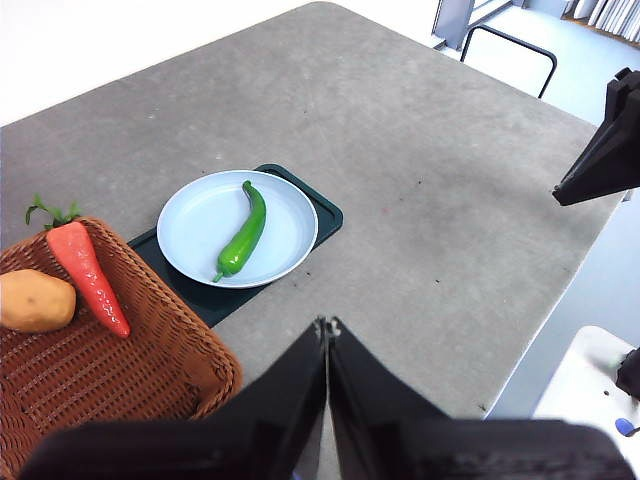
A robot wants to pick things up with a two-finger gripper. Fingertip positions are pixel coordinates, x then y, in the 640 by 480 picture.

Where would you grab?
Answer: [[232, 230], [275, 227]]

